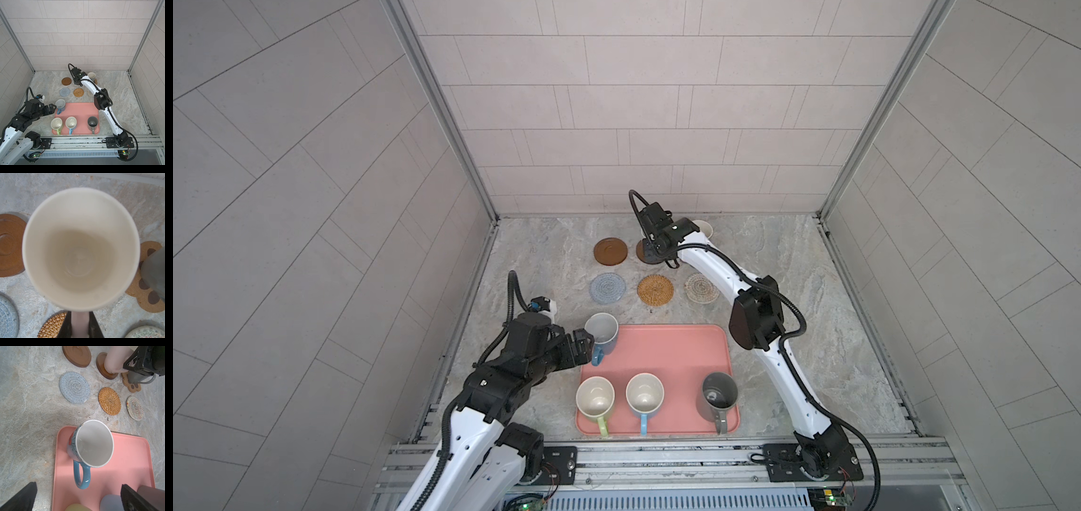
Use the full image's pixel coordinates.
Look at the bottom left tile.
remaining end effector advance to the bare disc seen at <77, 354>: 0.349 m
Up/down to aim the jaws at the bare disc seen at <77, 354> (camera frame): Up
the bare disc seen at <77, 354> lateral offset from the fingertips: Left by 0.002 m
